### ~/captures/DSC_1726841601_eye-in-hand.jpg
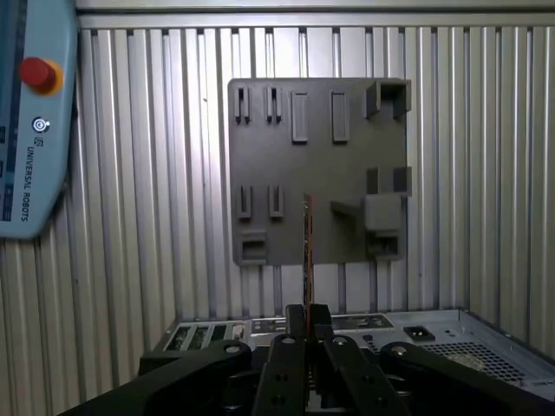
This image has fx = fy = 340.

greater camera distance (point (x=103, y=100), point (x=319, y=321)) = Point (x=103, y=100)
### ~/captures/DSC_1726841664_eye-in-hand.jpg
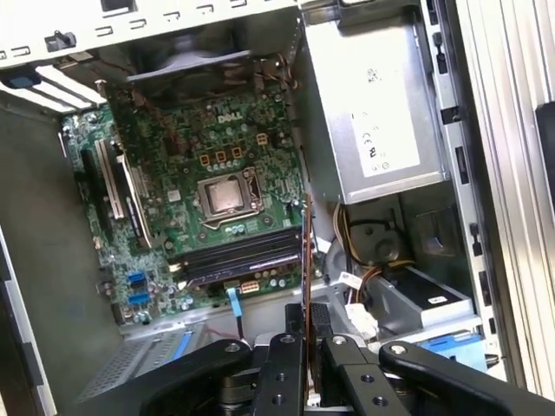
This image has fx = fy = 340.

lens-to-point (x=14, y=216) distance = 10.9 inches
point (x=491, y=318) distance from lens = 9.9 inches
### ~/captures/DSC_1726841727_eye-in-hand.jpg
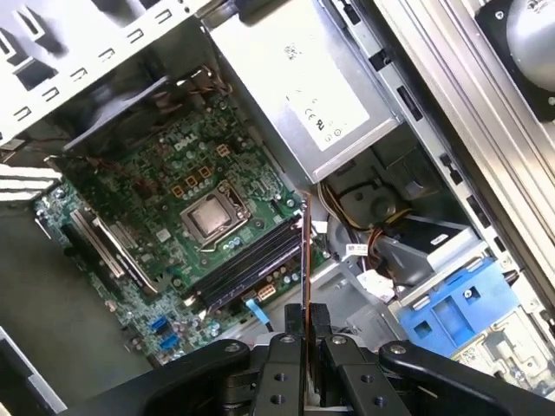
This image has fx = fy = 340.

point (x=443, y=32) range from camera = 15.6 inches
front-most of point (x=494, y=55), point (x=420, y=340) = Point (x=420, y=340)
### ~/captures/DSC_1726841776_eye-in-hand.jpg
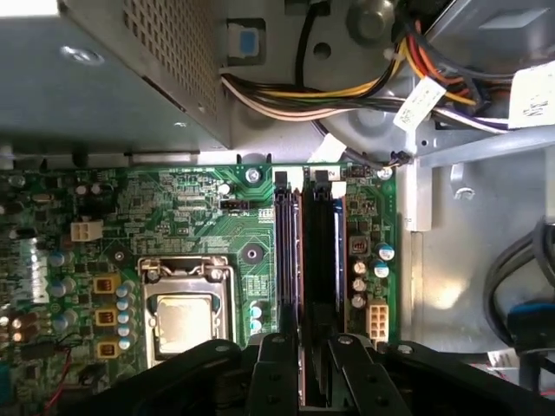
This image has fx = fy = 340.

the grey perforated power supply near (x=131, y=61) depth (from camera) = 2.6 inches
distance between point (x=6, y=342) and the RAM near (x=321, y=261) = 7.3 inches
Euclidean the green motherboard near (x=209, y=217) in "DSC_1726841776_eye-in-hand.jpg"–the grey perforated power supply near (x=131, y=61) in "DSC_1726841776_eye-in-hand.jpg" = 5.0 inches
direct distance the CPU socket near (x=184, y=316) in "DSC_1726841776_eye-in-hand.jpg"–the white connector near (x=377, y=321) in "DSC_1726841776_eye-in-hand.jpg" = 4.1 inches
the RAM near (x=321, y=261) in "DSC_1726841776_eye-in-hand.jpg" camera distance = 6.7 inches
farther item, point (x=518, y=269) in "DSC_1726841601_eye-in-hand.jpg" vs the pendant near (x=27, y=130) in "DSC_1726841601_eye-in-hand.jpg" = Point (x=518, y=269) in "DSC_1726841601_eye-in-hand.jpg"
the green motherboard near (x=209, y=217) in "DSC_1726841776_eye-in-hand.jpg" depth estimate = 7.5 inches
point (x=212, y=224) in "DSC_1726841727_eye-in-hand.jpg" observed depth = 15.1 inches
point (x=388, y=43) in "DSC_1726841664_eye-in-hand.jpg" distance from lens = 9.5 inches
